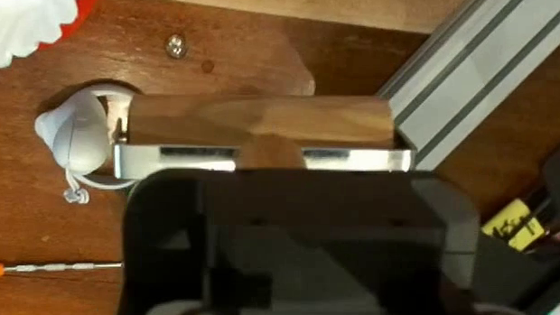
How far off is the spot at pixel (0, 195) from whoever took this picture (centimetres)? Roughly 57.8 cm
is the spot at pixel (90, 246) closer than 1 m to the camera Yes
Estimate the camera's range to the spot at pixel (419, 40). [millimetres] Roughly 640 mm
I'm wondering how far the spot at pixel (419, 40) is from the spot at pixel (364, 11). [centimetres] Roughly 6.0 cm
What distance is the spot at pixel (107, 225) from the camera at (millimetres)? Roughly 608 mm
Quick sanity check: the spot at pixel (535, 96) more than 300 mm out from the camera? Yes
